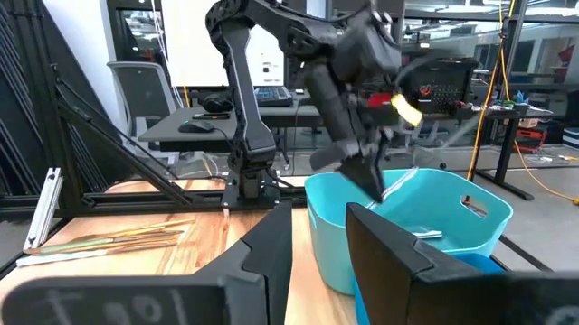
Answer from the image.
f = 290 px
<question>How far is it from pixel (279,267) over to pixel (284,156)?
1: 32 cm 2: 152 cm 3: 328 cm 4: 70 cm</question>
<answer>3: 328 cm</answer>
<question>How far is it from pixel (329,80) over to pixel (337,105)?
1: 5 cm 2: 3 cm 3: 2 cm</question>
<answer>2: 3 cm</answer>
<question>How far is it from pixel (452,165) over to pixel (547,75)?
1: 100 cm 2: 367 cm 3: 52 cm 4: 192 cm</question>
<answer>4: 192 cm</answer>
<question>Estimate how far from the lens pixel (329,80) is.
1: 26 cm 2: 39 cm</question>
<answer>2: 39 cm</answer>
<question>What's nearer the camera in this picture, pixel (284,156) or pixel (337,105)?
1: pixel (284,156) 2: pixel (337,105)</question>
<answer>2: pixel (337,105)</answer>
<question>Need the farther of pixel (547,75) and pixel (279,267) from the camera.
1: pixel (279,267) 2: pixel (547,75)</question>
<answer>2: pixel (547,75)</answer>
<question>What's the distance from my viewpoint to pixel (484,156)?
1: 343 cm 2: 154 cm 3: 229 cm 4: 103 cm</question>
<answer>1: 343 cm</answer>
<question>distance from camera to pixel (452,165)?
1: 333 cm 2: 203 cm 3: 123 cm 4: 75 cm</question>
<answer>1: 333 cm</answer>
